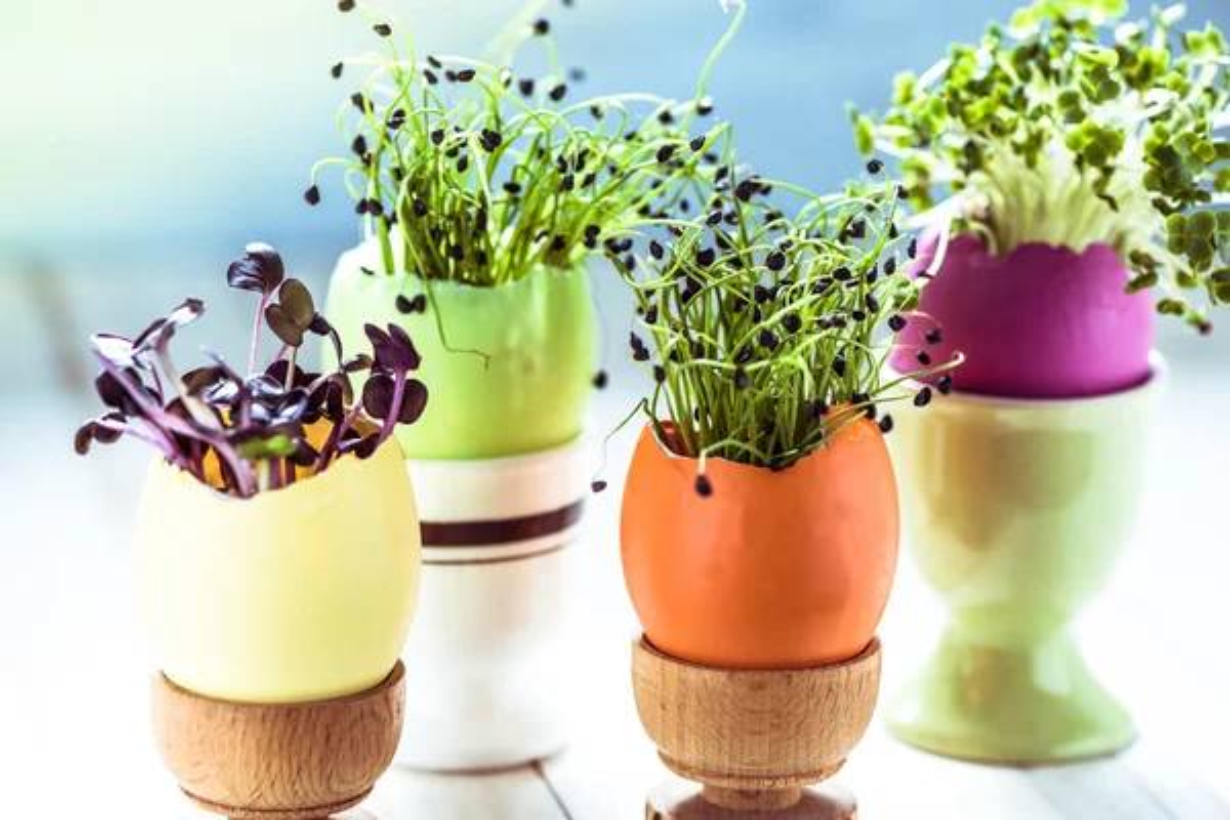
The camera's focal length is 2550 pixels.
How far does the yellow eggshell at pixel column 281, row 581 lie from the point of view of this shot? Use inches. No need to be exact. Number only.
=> 14
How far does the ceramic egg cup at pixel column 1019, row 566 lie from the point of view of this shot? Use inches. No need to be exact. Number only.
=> 17
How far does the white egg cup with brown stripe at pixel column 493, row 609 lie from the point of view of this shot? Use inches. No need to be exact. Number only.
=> 17
